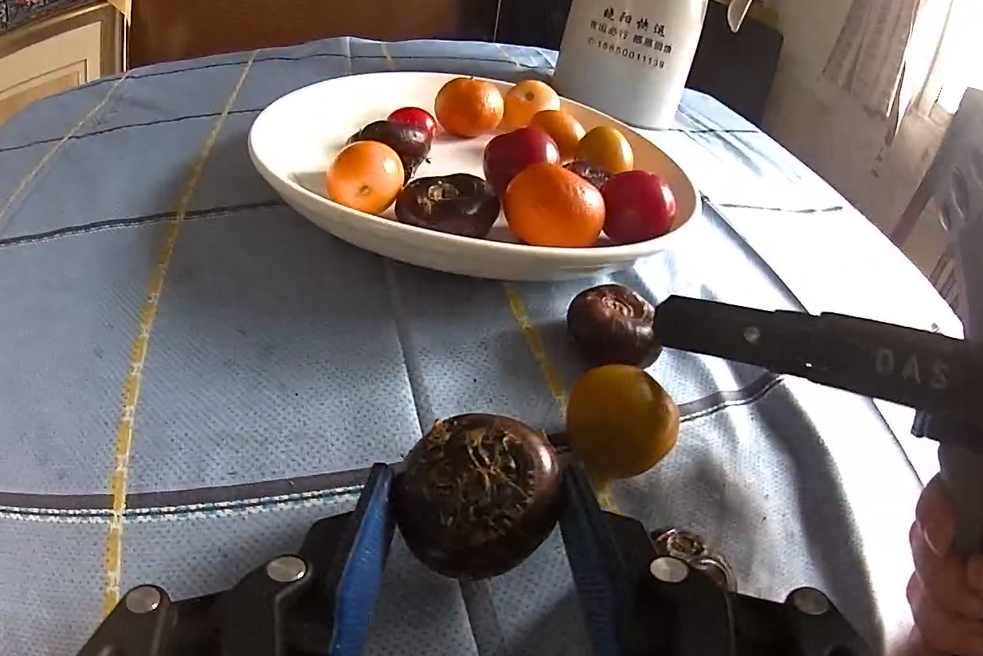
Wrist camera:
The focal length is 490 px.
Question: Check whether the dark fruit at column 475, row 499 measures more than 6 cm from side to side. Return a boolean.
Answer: False

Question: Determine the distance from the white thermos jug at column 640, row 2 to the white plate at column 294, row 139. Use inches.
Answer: 13.4 in.

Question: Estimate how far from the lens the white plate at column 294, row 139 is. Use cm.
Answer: 25.1 cm.

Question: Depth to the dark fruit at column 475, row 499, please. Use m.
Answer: 0.106 m.

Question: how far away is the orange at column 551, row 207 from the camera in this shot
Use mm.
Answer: 195 mm.

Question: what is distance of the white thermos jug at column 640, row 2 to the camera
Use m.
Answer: 0.349 m.

